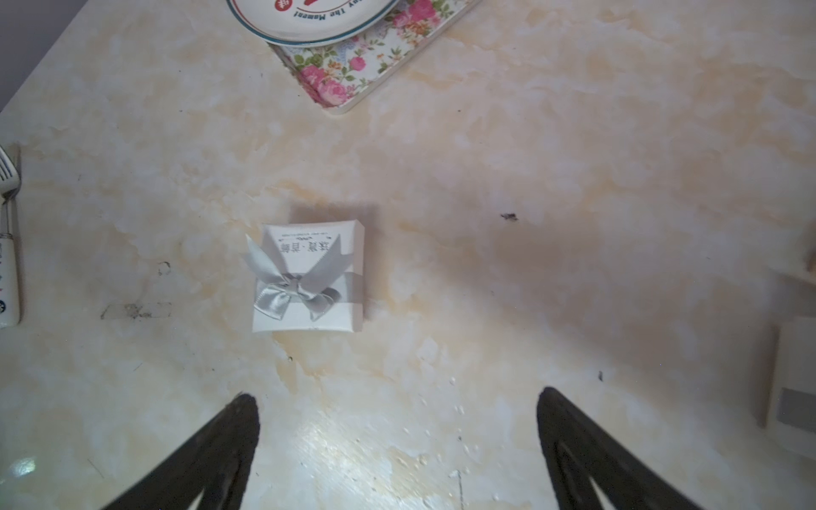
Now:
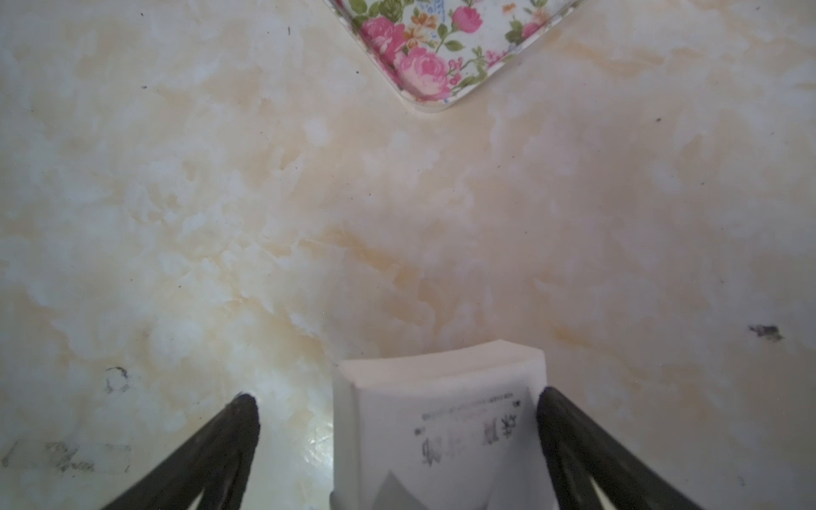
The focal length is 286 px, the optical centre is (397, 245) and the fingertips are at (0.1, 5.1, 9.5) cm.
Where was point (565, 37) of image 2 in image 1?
[412, 70]
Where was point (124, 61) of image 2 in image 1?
[169, 97]
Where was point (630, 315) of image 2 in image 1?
[439, 214]
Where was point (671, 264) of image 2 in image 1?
[462, 186]
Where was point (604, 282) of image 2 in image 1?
[426, 198]
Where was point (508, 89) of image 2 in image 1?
[380, 99]
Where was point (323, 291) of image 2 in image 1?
[277, 213]
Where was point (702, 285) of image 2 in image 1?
[477, 196]
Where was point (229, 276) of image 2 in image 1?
[226, 209]
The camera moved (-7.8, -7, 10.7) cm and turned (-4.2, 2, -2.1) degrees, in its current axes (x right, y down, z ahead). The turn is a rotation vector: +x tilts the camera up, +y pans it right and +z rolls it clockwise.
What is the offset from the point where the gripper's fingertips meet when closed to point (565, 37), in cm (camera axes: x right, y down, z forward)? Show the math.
In image 1: (412, 70)
Lens distortion: small
Without the rotation = (412, 70) rotated by (4.2, -2, 2.1) degrees = (410, 41)
Shift in x = 410 - 565 = -155 px
Pixels from centre = 410 - 397 = 13 px
Depth = (focal length × move right - pixels from centre × move ahead) / shift = (286 × (-7.8) - 13 × 10.7) / (-155) = (-2230.8 - 139.1) / (-155) = -2369.9 / (-155) = 15.3 cm
Right of the camera ≈ 9.1 cm
Down from the camera ≈ -10.4 cm
From the fingertips = (right, down, depth) - fingertips = (9.1, -10.4, 15.3) - (0.1, 5.1, 9.5) = (9.0, -15.5, 5.8) cm
Between the fingers? no
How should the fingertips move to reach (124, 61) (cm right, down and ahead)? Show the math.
In image 1: (169, 97)
Lens distortion: small
Without the rotation = (169, 97) rotated by (4.2, -2, 2.1) degrees = (148, 55)
Shift in x = 148 - 124 = 24 px
Pixels from centre = 148 - 397 = -249 px
Depth = (focal length × move right - pixels from centre × move ahead) / shift = (286 × (-7.8) - (-249) × 10.7) / 24 = (-2230.8 - (-2664.3)) / 24 = 433.5 / 24 = 18.1 cm
Right of the camera ≈ -17.4 cm
Down from the camera ≈ -10.9 cm
From the fingertips = (right, down, depth) - fingertips = (-17.4, -10.9, 18.1) - (0.1, 5.1, 9.5) = (-17.5, -16.0, 8.6) cm
Between the fingers? no
